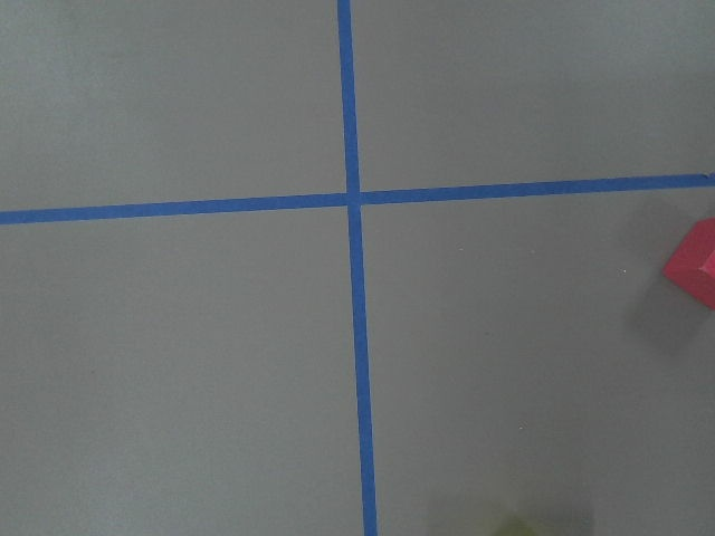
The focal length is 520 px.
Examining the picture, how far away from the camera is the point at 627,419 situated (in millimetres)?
390

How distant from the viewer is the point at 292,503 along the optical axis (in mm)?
395

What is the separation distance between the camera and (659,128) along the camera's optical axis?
39.3 cm

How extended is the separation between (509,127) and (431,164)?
6.6cm

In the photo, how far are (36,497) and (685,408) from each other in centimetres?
50.1

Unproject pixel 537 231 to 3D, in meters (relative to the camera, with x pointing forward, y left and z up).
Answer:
(0.394, -0.137, 0.029)

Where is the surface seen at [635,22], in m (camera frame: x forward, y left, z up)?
(0.394, -0.212, 0.189)

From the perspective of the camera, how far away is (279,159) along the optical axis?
1.311 ft

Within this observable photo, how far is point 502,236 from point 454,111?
10.3 cm

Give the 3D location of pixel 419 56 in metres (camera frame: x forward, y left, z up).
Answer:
(0.398, -0.048, 0.164)

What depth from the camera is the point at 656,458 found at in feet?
1.27

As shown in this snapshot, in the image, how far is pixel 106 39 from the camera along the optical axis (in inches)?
15.94

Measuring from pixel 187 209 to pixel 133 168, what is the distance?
0.05 metres

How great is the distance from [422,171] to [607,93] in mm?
152

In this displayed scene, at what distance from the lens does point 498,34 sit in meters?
0.40

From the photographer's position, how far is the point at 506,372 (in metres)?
0.39

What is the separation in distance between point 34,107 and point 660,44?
48.8cm

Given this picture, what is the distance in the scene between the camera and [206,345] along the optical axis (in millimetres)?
398
